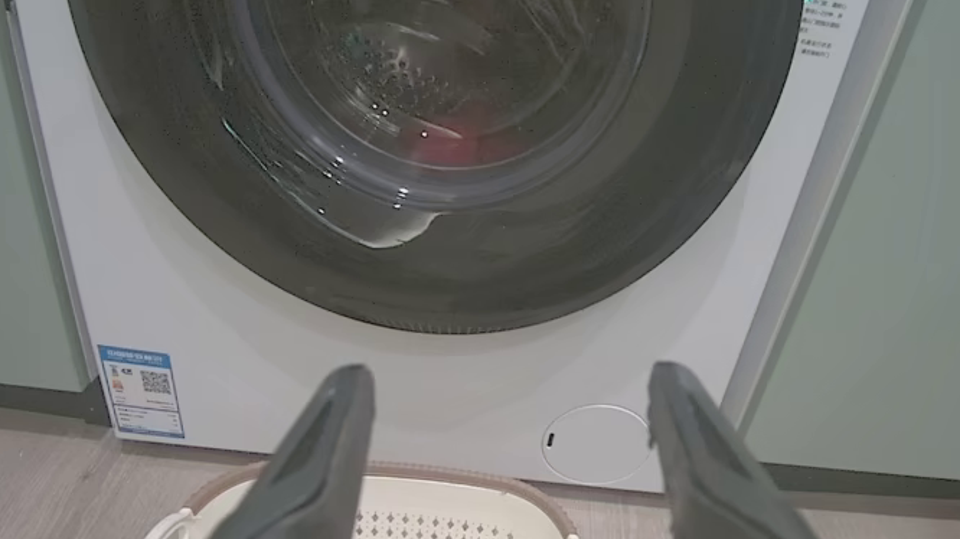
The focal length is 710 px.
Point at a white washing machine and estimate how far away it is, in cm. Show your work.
Location: (443, 35)
Edges: (42, 146), (813, 146)
Size in pixels = 813 - 42 = 771 px
Real size: about 61.6 cm
Distance = focal length * real size / size in pixels = 710 * 61.6 / 771 = 56.7 cm
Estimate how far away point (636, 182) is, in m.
0.533
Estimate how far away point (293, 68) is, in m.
0.551
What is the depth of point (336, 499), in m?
0.085
